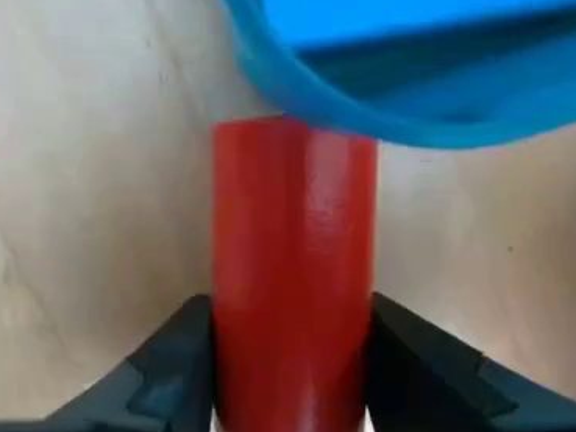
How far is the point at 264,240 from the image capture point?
83 mm

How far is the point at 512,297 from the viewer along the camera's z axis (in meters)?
0.118

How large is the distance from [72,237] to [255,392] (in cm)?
4.8

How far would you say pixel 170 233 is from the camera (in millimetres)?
103

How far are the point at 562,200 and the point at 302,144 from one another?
6.8cm

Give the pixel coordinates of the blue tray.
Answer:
[467, 53]

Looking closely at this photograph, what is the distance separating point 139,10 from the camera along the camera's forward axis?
9.6cm

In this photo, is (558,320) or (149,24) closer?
(149,24)

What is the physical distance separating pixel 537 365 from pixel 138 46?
11.2 centimetres

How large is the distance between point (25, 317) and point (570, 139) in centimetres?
12.1

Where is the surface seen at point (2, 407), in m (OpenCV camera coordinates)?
(-0.062, 0.041, 0.101)

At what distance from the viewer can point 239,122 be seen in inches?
3.28

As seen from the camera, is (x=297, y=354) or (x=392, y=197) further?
(x=392, y=197)

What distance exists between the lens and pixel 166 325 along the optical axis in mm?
86

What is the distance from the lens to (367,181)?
0.088m

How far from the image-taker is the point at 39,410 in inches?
4.04

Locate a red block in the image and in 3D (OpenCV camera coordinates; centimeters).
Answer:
(291, 286), at (0.0, 1.1, 8.2)

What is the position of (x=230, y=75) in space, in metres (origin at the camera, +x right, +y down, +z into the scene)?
(-0.012, -0.028, 0.101)
